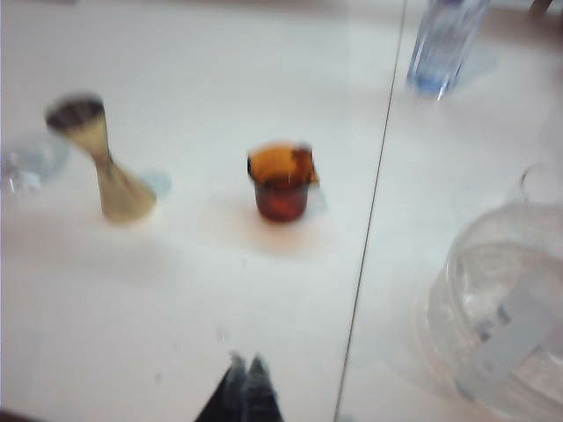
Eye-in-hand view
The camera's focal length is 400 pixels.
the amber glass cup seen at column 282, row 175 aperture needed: 0.055 meters.
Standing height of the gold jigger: 0.120 meters.
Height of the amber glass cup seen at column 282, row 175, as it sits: 0.061 meters.
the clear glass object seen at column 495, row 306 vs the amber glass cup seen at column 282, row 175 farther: The amber glass cup.
